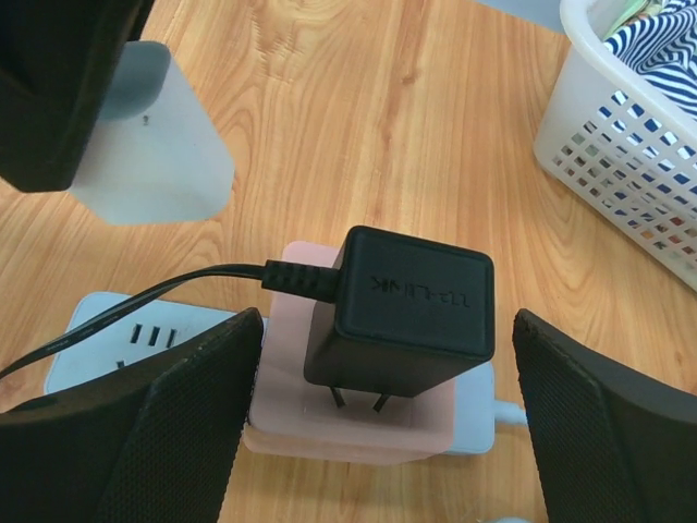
Question: Camera's view: is leftward or rightward the way to push the black adapter so it ends up touching the pink socket block at (298, 427)? Answer in JSON.
Answer: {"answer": "leftward"}

Question: If the arm adds an item to the left end of the row formed by the pink socket block at (298, 427) and the black adapter, which one does it go next to, the pink socket block at (298, 427) or the black adapter? Answer in JSON.
Answer: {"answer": "the pink socket block"}

Question: If the robot collected items in top-down order as shown in the photo, which of the black adapter or the pink socket block at (298, 427) would be collected later? Answer in JSON.
Answer: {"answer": "the pink socket block"}

